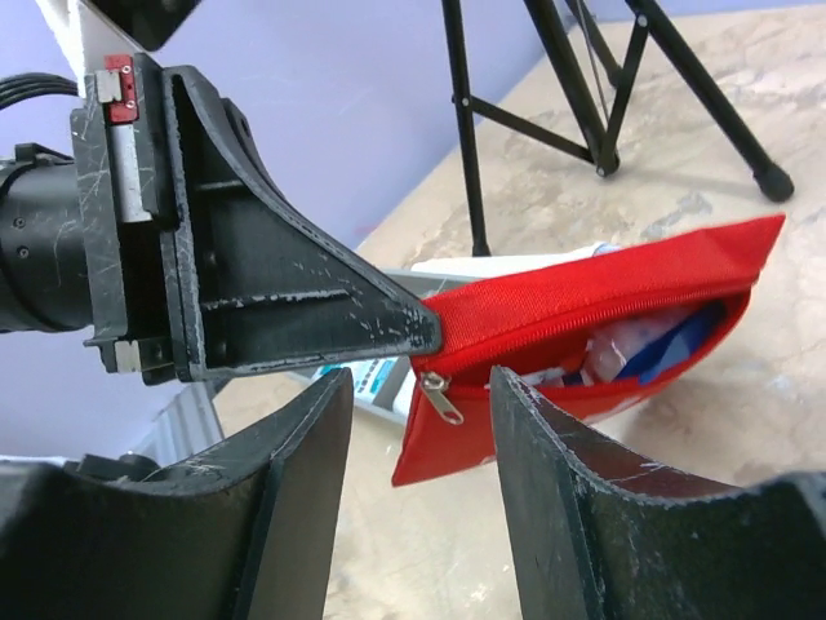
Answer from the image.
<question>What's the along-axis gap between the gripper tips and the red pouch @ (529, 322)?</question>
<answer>0.028 metres.</answer>
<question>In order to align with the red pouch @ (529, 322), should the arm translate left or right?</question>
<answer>Right.</answer>
